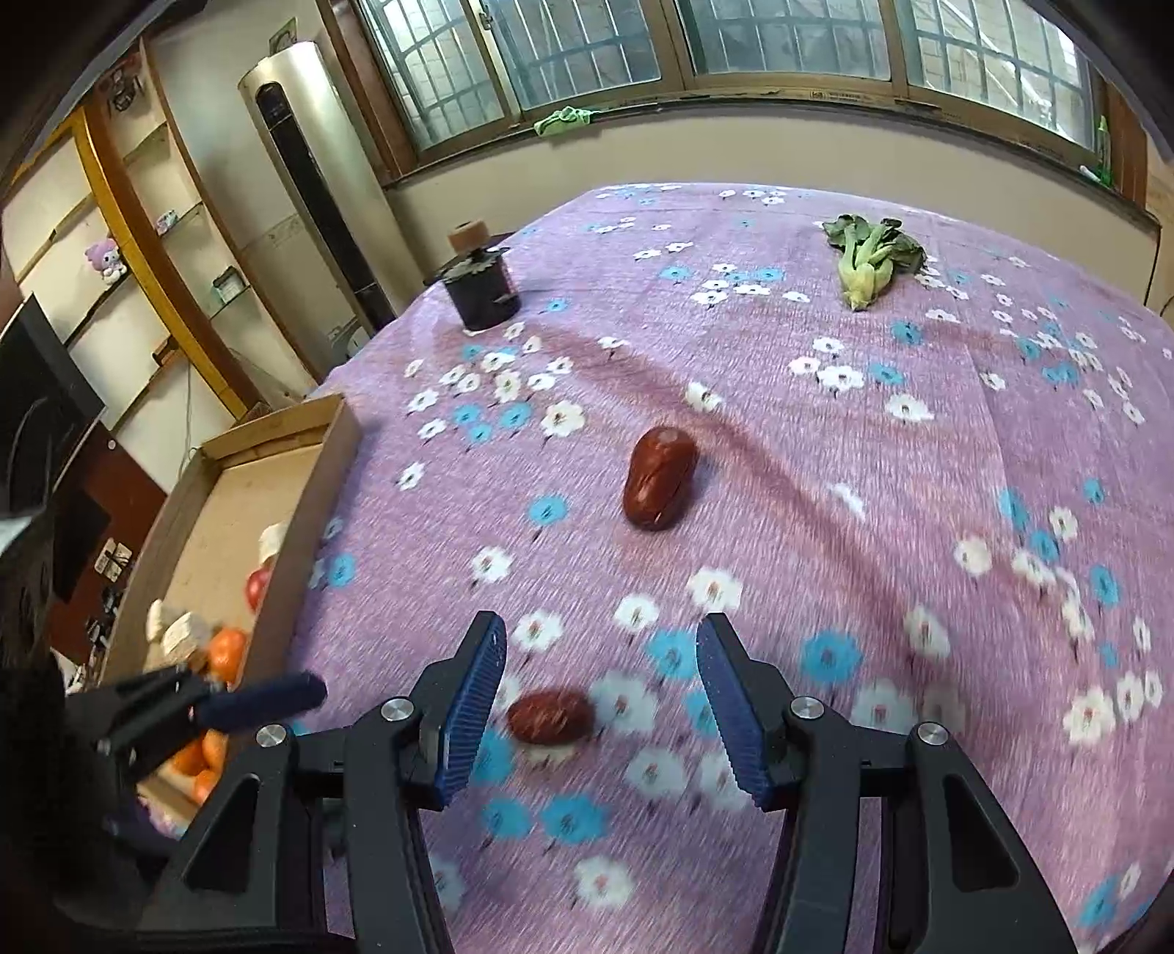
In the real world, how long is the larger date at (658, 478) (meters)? It measures roughly 0.047 m.
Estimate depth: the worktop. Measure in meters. I'd estimate 0.191 m.
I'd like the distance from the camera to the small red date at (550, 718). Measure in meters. Approximately 0.142 m.
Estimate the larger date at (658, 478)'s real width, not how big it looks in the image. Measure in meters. roughly 0.027 m
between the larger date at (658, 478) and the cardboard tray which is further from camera My answer is the cardboard tray.
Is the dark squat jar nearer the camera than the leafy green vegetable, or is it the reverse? The leafy green vegetable is nearer the lens.
